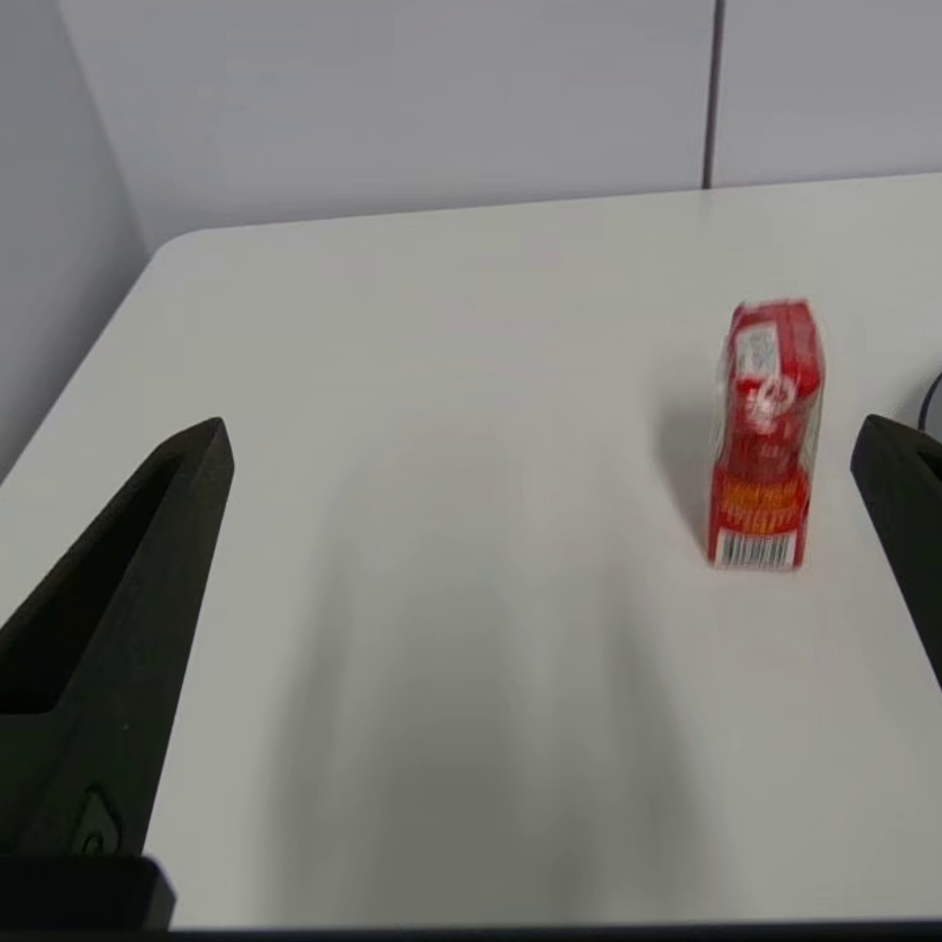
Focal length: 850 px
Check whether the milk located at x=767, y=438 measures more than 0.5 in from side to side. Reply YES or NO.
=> YES
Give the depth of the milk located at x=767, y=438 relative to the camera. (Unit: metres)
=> ~0.270 m
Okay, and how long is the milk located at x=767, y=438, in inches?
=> ~3.8 in
